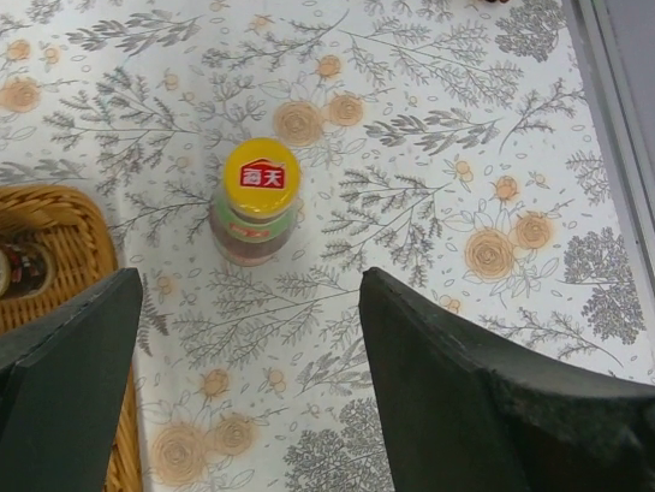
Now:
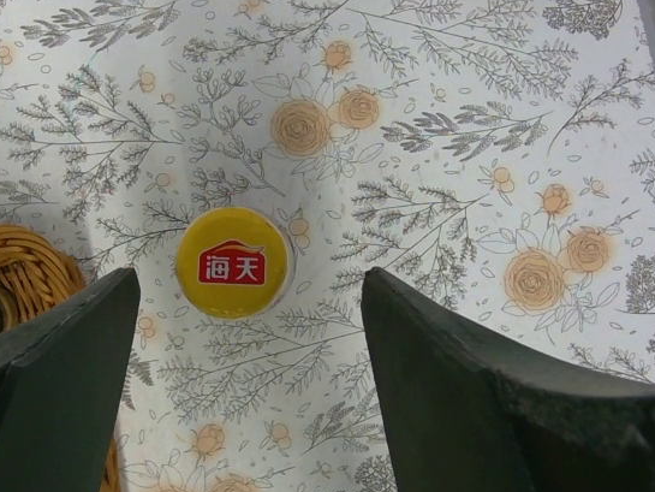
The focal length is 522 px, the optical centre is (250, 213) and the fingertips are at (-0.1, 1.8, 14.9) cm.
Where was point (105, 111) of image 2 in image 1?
[135, 104]
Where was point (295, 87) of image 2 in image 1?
[293, 90]
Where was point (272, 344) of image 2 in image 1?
[271, 302]
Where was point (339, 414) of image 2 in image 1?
[326, 363]
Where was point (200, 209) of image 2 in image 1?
[212, 188]
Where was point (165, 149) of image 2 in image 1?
[184, 137]
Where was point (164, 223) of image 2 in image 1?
[181, 198]
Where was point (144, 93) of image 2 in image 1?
[168, 91]
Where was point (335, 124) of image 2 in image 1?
[327, 122]
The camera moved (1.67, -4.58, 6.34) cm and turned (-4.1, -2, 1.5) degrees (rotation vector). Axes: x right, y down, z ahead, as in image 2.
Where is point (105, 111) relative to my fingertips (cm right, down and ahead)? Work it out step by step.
In image 1: (135, 104)
Lens distortion: small
Without the rotation = (135, 104) rotated by (4.1, 2, -1.5) degrees = (149, 68)
Disparity in x = 149 − 105 = 44 px
Pixels from centre = 149 − 250 = -101 px
Depth = (focal length × move right − pixels from centre × move ahead) ÷ disparity = (522 × 1.67 − (-101) × 6.34) ÷ 44 = (871.74 − (-640.34)) ÷ 44 = 1512.08 ÷ 44 = 34.4 cm
Right of the camera = (x − centre x) × depth ÷ focal length = (105 − 250) × 34.4 ÷ 522 = -9.6 cm
Down from the camera = (y − centre y) × depth ÷ focal length = (111 − 213) × 34.4 ÷ 522 = -6.7 cm
Offset = (right, down, depth) − fingertips = (-9.6, -6.7, 34.4) − (-0.1, 1.8, 14.9) = (-9.5, -8.5, 19.5) cm
Would the fingertips close on that exact spot? no
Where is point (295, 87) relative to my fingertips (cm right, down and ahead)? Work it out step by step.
In image 1: (293, 90)
Lens distortion: small
Without the rotation = (293, 90) rotated by (4.1, 2, -1.5) degrees = (309, 48)
Disparity in y = 48 − 87 = -39 px
Pixels from centre = 48 − 213 = -165 px
Depth = (focal length × move down − pixels from centre × move ahead) ÷ disparity = (522 × (-4.58) − (-165) × 6.34) ÷ (-39) = (-2390.76 − (-1046.1)) ÷ (-39) = -1344.66 ÷ (-39) = 34.5 cm
Right of the camera = (x − centre x) × depth ÷ focal length = (295 − 250) × 34.5 ÷ 522 = 3.0 cm
Down from the camera = (y − centre y) × depth ÷ focal length = (87 − 213) × 34.5 ÷ 522 = -8.3 cm
Offset = (right, down, depth) − fingertips = (3.0, -8.3, 34.5) − (-0.1, 1.8, 14.9) = (3.1, -10.1, 19.6) cm
Would the fingertips close on that exact spot? no
